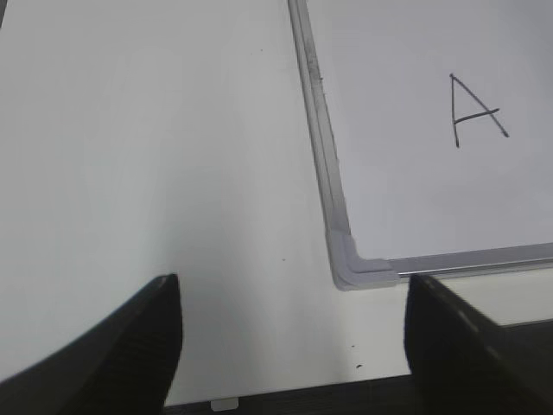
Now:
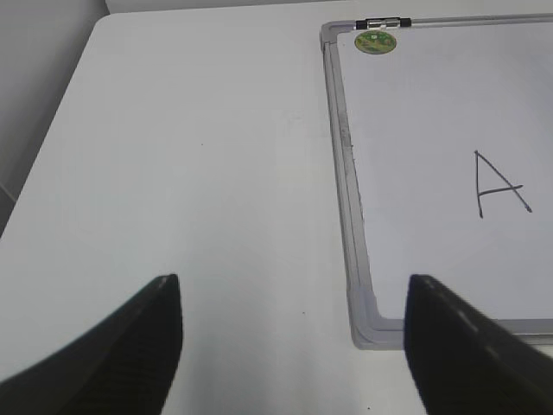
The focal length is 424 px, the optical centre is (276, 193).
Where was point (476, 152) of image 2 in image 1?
[451, 76]
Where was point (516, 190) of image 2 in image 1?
[492, 114]
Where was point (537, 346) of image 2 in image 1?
[512, 272]
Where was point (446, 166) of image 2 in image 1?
[420, 93]
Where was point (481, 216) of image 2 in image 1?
[458, 146]
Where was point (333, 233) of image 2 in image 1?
[308, 176]
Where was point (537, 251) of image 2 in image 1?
[513, 177]
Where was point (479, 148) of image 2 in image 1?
[454, 71]
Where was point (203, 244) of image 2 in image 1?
[173, 199]
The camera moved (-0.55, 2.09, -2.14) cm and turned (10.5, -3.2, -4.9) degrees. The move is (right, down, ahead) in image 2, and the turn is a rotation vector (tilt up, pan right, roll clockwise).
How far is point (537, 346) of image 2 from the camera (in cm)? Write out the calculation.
Match in image 1: (512, 272)
Lens distortion: small
Without the rotation = (512, 272) rotated by (-10.5, 3.2, 4.9) degrees = (547, 384)
Shift in y = 384 − 346 = 38 px
Pixels from centre = 384 − 193 = 191 px
Depth = (focal length × move down − pixels from centre × move ahead) ÷ shift = (424 × 2.09 − 191 × (-2.14)) ÷ 38 = (886.16 − (-408.74)) ÷ 38 = 1294.9 ÷ 38 = 34.1 cm
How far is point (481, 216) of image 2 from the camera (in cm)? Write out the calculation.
Match in image 1: (458, 146)
Lens distortion: small
Without the rotation = (458, 146) rotated by (-10.5, 3.2, 4.9) degrees = (487, 241)
Shift in y = 241 − 216 = 25 px
Pixels from centre = 241 − 193 = 48 px
Depth = (focal length × move down − pixels from centre × move ahead) ÷ shift = (424 × 2.09 − 48 × (-2.14)) ÷ 25 = (886.16 − (-102.72)) ÷ 25 = 988.88 ÷ 25 = 39.6 cm
